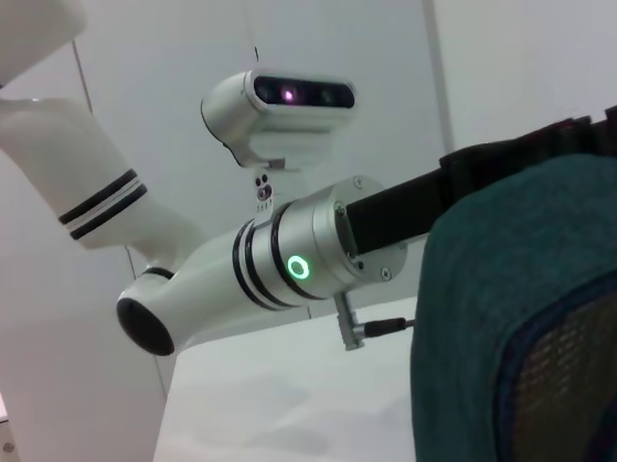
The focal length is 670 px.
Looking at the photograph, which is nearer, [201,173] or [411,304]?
[411,304]

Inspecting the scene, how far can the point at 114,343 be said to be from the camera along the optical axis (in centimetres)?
152.7

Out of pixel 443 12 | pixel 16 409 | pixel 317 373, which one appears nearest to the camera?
pixel 317 373

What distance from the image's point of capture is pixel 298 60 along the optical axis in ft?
4.413

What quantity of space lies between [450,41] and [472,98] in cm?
12.6

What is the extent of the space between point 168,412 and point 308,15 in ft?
3.154

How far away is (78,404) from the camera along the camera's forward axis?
61.91 inches

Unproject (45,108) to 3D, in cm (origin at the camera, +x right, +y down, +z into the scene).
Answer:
(-15.8, -7.4, 40.8)

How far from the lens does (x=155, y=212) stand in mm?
434

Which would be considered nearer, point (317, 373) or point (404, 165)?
point (317, 373)

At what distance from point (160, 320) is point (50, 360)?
4.065ft

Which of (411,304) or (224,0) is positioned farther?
(224,0)

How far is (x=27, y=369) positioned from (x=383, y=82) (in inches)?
40.57

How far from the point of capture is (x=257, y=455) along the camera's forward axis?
46.5 cm

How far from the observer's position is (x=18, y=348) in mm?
1543

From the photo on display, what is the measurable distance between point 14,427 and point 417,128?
1157mm

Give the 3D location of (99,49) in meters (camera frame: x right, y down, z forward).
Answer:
(-0.419, -0.366, 1.362)

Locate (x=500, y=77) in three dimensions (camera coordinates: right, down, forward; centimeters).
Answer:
(30.1, -24.1, 105.1)

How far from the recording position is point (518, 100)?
3.292 ft

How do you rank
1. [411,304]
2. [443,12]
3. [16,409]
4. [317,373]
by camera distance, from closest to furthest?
[317,373], [411,304], [443,12], [16,409]

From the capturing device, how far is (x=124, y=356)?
1.534 m

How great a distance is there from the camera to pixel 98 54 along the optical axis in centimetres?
136.5

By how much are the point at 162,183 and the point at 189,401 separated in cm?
90.7
